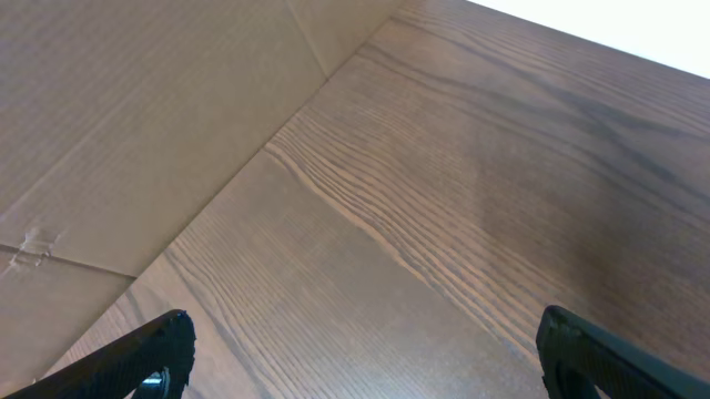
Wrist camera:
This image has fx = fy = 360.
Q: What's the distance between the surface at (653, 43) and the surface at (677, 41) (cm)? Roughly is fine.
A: Approx. 2 cm
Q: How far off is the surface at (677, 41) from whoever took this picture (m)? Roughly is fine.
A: Approx. 0.40 m
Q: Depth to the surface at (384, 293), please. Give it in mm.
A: Approx. 371 mm
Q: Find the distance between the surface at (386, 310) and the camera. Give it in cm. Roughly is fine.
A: Approx. 36 cm
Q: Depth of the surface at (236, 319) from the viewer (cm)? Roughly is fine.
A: Approx. 40 cm
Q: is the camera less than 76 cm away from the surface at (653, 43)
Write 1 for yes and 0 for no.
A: 1
